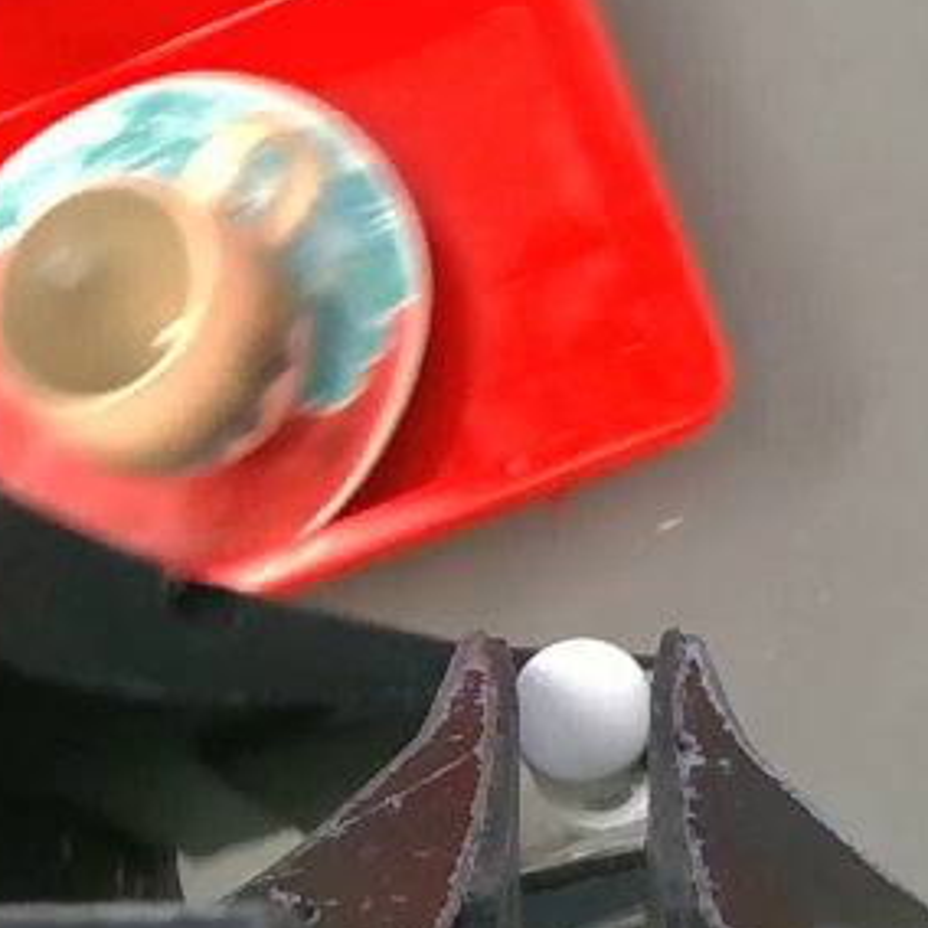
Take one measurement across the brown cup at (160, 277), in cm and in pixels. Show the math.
True size ~ 10.2 cm
Endpoints: (119, 179), (235, 456)
Size in pixels = sqrt((235 - 119)**2 + (456 - 179)**2) = 300 px
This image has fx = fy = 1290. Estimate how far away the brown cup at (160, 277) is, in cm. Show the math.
Depth = focal length * true size / size in pixels = 1290 * 10.2 / 300 = 43.9 cm
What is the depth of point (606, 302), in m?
0.499
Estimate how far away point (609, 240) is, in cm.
50.4
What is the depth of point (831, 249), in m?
0.489
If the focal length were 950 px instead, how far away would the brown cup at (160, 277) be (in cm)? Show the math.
Depth = focal length * true size / size in pixels = 950 * 10.2 / 300 = 32.3 cm
